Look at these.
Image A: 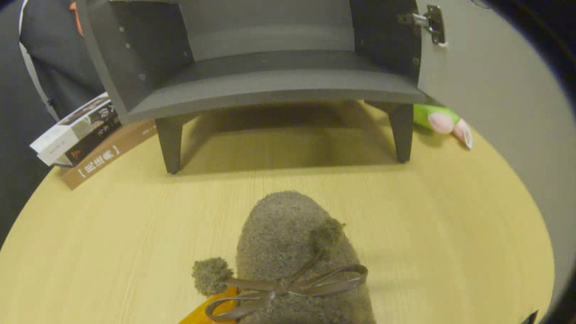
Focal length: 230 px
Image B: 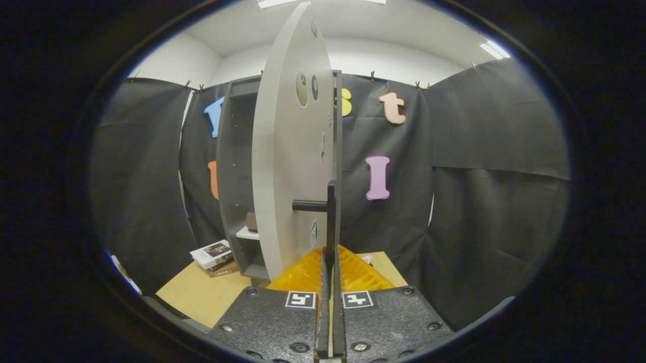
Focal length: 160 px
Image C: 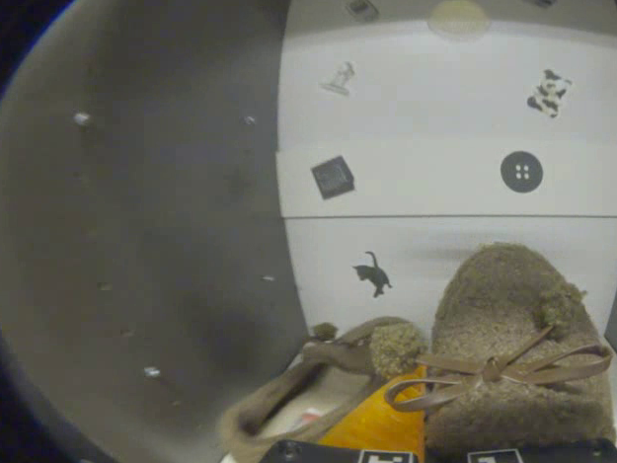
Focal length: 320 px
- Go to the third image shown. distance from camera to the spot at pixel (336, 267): 31 centimeters
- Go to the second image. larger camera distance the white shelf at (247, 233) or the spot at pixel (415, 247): The spot at pixel (415, 247)
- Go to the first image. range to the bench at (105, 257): 18 centimeters
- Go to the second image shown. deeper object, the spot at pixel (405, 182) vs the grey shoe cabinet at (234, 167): The spot at pixel (405, 182)
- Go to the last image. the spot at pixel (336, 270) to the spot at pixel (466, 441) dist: 25 centimeters
